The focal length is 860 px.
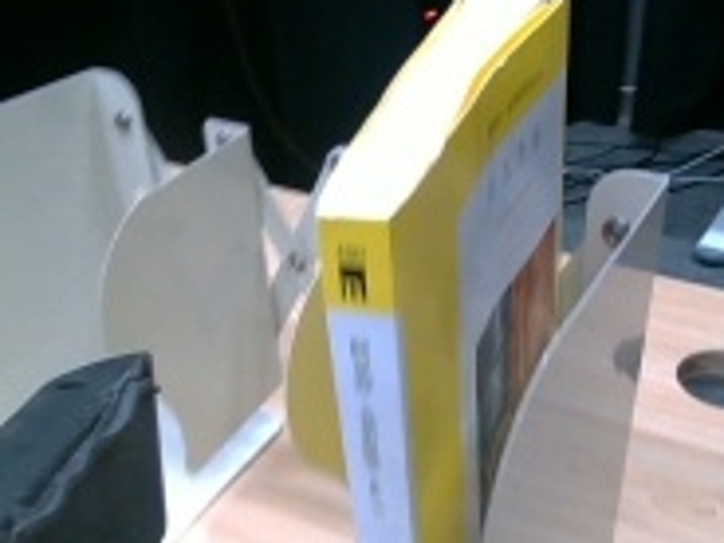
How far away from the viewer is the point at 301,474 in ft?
1.324

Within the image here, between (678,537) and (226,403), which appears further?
(226,403)

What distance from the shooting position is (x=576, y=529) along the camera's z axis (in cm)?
28.1

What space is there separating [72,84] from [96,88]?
1.2 cm

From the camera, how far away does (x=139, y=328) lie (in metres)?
0.335

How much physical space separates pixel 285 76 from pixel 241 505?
5.188 ft

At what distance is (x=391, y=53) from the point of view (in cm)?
174.6

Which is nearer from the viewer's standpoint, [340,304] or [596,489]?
[340,304]

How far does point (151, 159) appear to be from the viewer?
0.396m

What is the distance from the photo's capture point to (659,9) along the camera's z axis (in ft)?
6.781

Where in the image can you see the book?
(415, 356)

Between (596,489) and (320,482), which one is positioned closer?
(596,489)

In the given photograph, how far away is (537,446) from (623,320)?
68 mm

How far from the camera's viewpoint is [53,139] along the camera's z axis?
1.225ft

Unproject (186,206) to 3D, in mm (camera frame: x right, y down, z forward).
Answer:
(-68, -25, 341)

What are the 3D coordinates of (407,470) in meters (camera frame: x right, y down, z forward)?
(0.009, 0.041, 0.174)

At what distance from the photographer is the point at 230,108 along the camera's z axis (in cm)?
177.4

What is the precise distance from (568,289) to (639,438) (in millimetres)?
153
